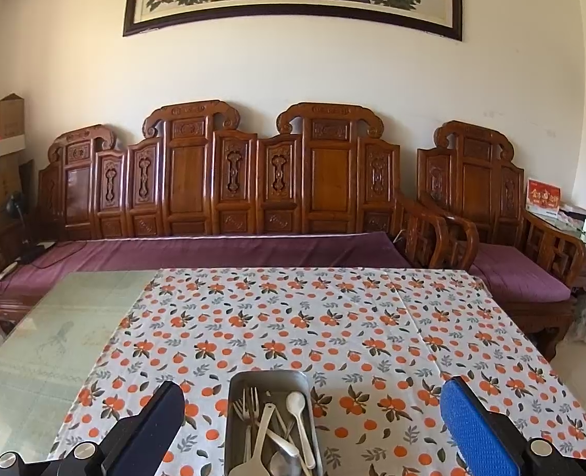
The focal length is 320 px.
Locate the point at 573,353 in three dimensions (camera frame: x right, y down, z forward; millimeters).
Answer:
(1568, 565, 1182)

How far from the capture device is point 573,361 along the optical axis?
1.13 m

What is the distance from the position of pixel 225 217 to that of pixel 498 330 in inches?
50.82

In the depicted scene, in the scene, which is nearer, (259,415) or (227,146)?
(259,415)

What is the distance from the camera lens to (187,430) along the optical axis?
1.342ft

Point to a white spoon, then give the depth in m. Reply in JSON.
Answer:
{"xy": [296, 404], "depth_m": 0.448}

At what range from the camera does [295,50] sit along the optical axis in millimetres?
1432

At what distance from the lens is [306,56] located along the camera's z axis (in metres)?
1.44

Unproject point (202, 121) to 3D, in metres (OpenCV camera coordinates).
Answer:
(-0.454, -0.600, 1.504)

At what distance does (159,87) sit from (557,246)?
2.21m

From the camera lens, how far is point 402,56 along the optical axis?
4.662 feet

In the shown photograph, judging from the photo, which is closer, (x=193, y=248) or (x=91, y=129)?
(x=193, y=248)

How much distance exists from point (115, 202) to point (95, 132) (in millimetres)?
442

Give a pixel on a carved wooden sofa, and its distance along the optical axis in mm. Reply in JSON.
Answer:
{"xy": [230, 198], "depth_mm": 1559}

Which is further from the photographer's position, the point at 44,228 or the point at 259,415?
the point at 44,228

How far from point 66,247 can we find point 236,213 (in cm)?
100.0

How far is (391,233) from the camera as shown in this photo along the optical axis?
60.79 inches

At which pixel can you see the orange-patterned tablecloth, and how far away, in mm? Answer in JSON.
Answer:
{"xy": [408, 354], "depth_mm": 583}

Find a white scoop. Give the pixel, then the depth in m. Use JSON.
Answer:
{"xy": [251, 474], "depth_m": 0.329}

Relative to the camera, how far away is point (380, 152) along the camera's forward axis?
60.08 inches

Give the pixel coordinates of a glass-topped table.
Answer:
(34, 349)

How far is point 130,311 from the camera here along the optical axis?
28.42 inches

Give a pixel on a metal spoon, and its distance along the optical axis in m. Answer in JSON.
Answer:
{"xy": [285, 465], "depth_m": 0.350}
